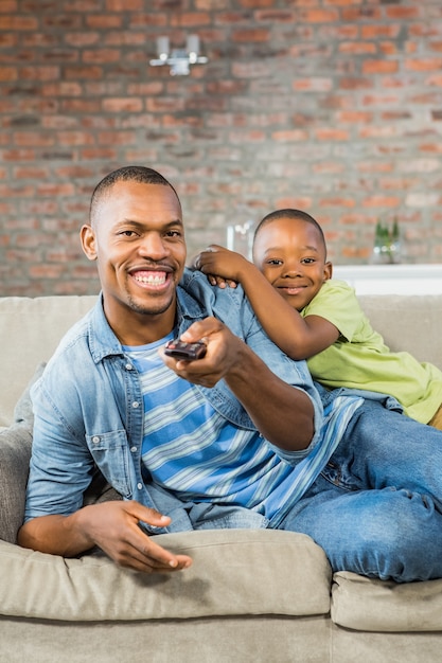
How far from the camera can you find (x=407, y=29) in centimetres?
450

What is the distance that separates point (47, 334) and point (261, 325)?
848 mm

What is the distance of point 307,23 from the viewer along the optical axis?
4551 mm

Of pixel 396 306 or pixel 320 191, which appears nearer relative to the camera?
pixel 396 306

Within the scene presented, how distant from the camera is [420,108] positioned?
14.9 feet

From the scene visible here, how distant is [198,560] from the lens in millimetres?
1559

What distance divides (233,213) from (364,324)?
104 inches

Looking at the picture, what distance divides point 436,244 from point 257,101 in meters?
1.29

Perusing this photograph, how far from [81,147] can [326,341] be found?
3.21m

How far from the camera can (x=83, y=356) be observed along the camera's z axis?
1700 mm

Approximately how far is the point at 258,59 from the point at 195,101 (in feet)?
1.37

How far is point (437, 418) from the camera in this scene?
2025mm

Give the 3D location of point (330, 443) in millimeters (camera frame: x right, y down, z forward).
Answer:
(240, 245, 1799)

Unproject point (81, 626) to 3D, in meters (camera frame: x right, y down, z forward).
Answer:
(-0.27, 0.57, 1.59)

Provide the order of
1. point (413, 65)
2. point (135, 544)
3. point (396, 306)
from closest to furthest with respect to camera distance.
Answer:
1. point (135, 544)
2. point (396, 306)
3. point (413, 65)

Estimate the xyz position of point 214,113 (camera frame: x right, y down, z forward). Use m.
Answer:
(-0.04, -1.23, 4.64)

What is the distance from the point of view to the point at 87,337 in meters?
1.73

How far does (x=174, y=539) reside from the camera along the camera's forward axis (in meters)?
1.58

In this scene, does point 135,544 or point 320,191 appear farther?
point 320,191

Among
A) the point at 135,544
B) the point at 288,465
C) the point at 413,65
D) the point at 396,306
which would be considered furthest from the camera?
the point at 413,65

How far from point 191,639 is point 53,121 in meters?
3.75

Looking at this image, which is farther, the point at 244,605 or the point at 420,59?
the point at 420,59

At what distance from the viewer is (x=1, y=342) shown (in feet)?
7.86
